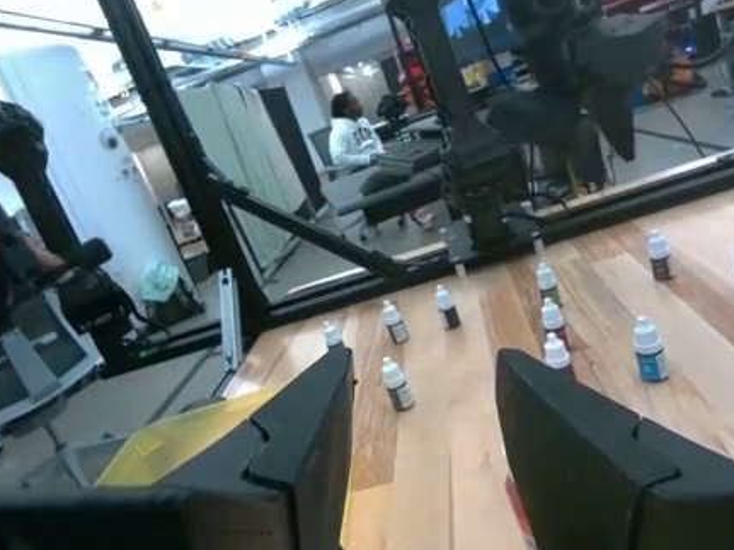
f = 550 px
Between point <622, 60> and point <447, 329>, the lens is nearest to point <622, 60>.
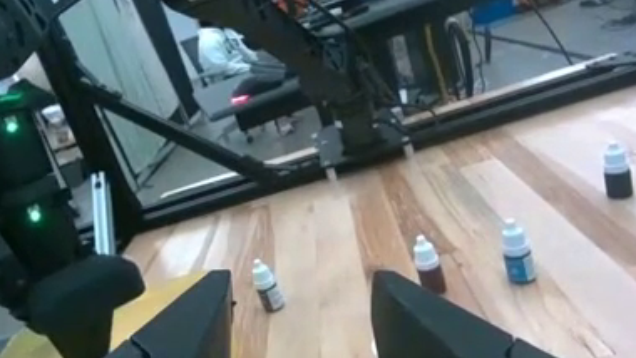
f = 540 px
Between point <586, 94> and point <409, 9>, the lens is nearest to point <586, 94>.
